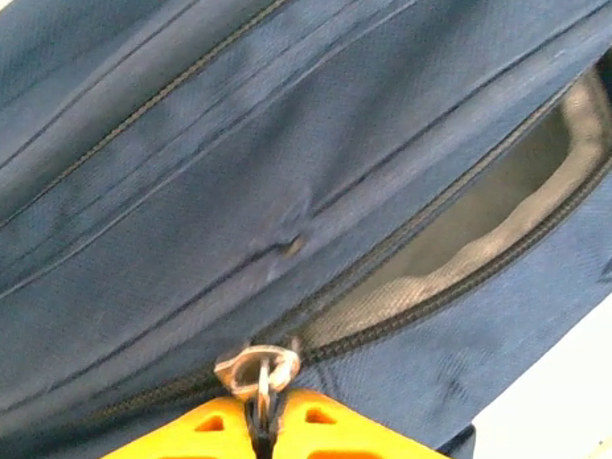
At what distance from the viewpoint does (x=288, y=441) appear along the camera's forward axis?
2.87 inches

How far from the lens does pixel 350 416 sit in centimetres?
8.2

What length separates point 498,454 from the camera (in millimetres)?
270

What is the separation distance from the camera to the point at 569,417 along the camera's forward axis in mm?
293

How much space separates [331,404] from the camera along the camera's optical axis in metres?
0.087

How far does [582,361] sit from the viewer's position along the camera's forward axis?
309 mm

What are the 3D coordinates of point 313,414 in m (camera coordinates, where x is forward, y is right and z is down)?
(0.083, 0.001, 0.029)

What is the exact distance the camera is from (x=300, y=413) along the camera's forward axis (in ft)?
0.271

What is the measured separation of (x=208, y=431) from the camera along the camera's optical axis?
7.7 centimetres

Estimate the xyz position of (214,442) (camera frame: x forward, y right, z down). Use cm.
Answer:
(7.2, -1.3, 3.0)

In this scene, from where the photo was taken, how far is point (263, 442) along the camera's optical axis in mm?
73

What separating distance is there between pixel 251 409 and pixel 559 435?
0.262 meters

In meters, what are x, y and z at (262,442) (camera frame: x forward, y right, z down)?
(0.073, -0.006, 0.030)
